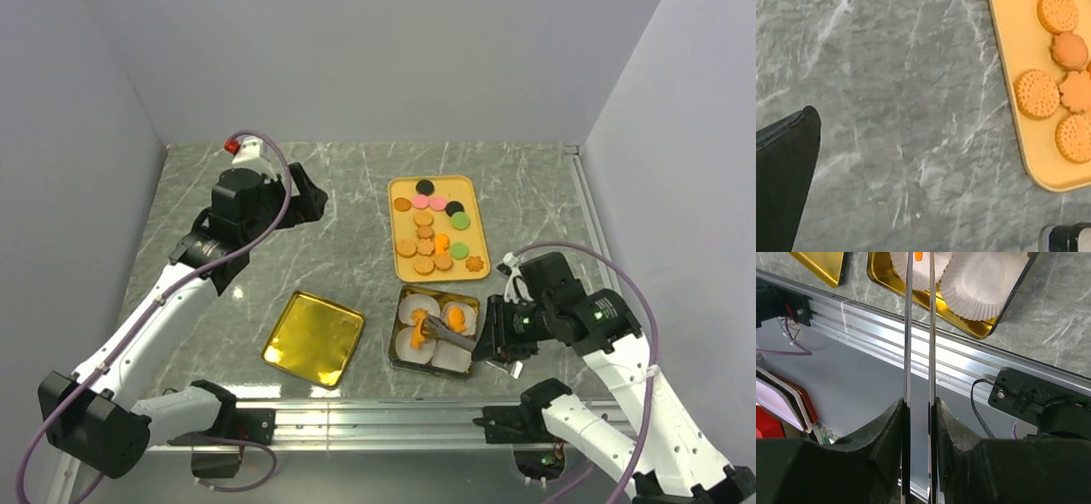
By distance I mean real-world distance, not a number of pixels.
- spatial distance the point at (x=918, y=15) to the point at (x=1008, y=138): 14 centimetres
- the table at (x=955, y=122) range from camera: 44 centimetres
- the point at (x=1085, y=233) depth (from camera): 46 centimetres
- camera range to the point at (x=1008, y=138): 46 centimetres
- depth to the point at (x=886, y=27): 43 centimetres
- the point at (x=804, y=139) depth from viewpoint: 14 centimetres
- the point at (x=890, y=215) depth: 41 centimetres
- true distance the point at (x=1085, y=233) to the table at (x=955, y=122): 17 centimetres
